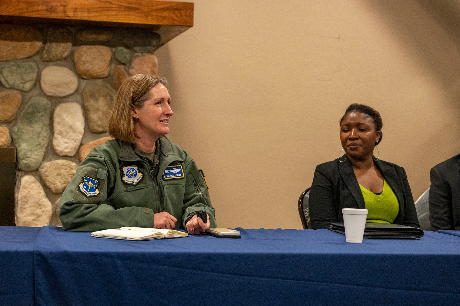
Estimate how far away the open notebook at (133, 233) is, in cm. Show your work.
Endpoints: (93, 232), (184, 237)
Actual size ≈ 31.1 cm
Size in the image = √((184 − 93)² + (237 − 232)²) = 91 px
Focal length ≈ 1200 px
Depth = focal length × actual size ÷ size in the image = 1200 × 31.1 ÷ 91 = 410.1 cm
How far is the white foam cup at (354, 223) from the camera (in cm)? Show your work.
Endpoints: (354, 208), (354, 242)
Actual size ≈ 11.8 cm
Size in the image = 242 − 208 = 34 px
Depth = focal length × actual size ÷ size in the image = 1200 × 11.8 ÷ 34 = 416.5 cm
